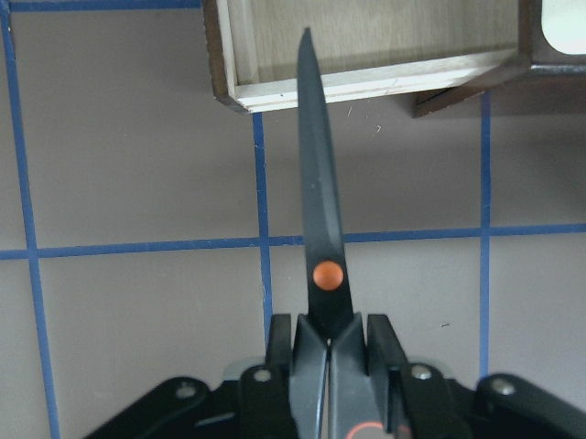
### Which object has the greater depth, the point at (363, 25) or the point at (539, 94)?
the point at (539, 94)

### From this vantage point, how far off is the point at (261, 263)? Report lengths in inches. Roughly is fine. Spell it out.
eighteen inches

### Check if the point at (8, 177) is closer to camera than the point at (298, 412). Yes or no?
no

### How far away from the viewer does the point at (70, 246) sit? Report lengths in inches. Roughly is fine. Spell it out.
seventeen inches

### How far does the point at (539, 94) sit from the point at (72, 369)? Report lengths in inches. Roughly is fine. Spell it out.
twenty-three inches

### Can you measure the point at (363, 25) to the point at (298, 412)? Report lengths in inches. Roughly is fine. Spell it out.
eleven inches

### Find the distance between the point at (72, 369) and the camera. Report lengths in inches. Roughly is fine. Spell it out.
eighteen inches

